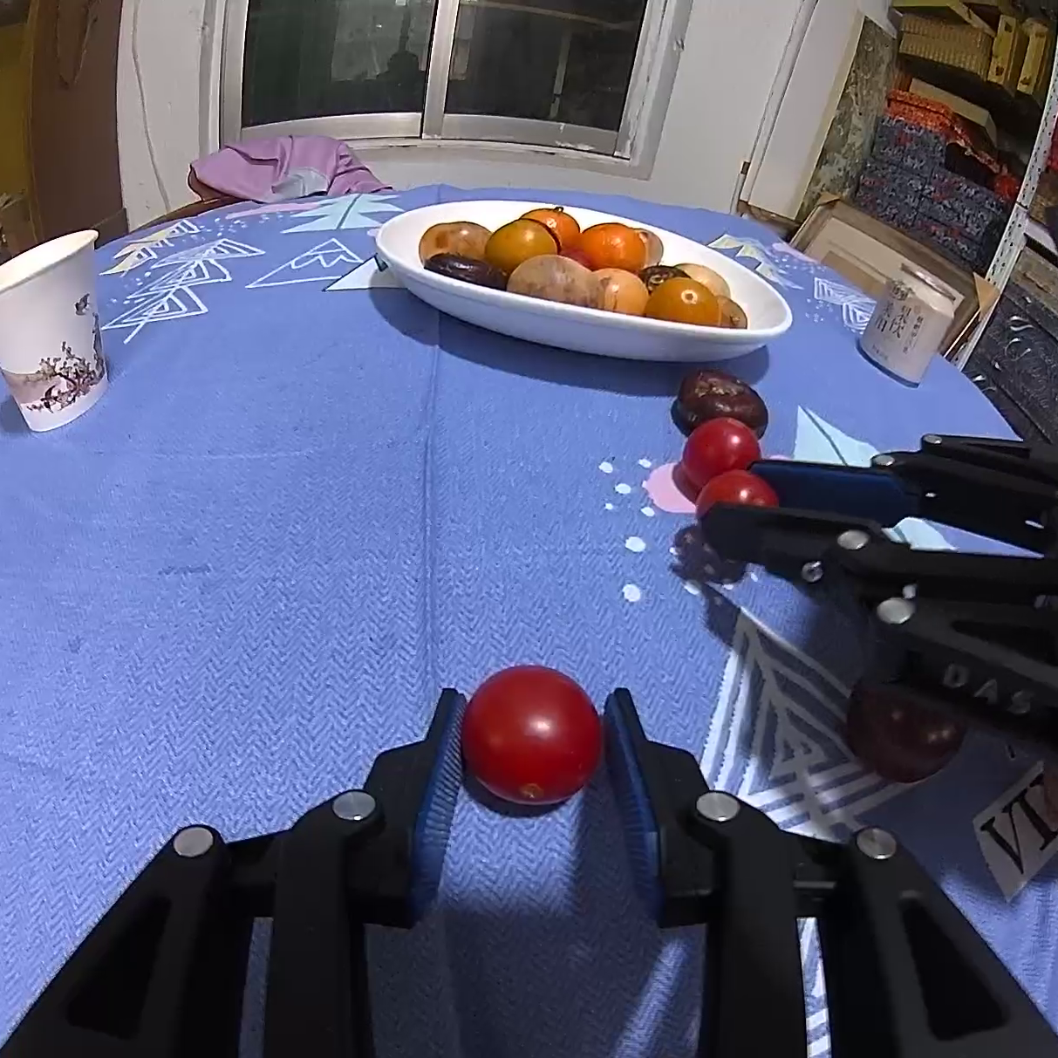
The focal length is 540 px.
Looking through the camera, the white bowl is about 210 millimeters away.
Between the red tomato at pixel column 529, row 740 and the purple cloth, the one that comes first in depth is the red tomato.
The red tomato at pixel column 529, row 740 is approximately 29 millimeters in width.
